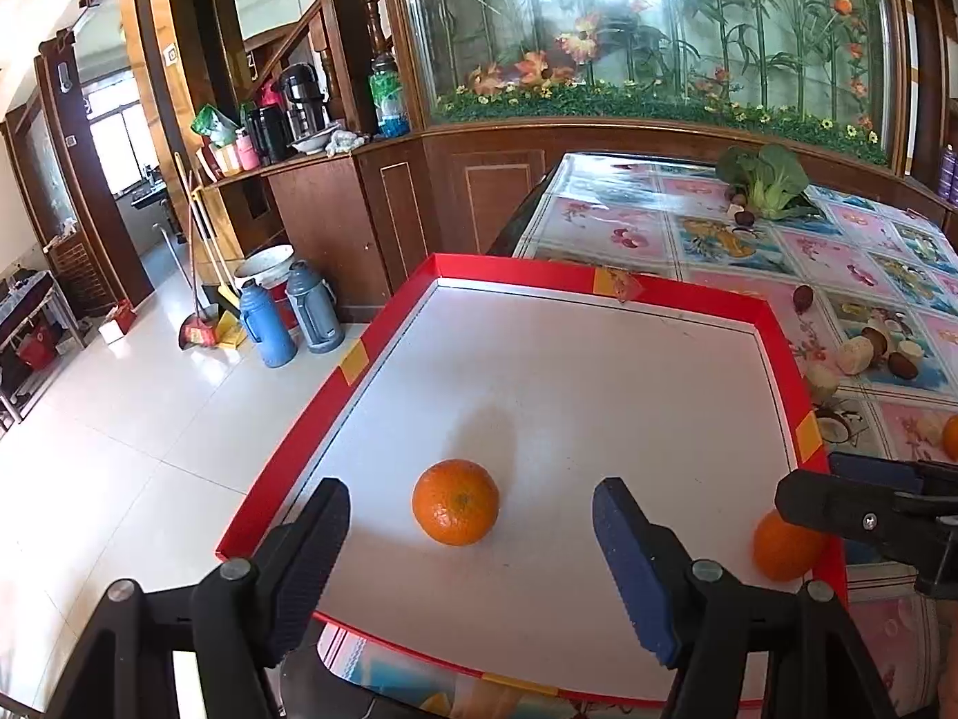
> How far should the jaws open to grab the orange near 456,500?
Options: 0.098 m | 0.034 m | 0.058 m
0.034 m
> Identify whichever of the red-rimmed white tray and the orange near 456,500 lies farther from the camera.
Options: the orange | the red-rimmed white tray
the red-rimmed white tray
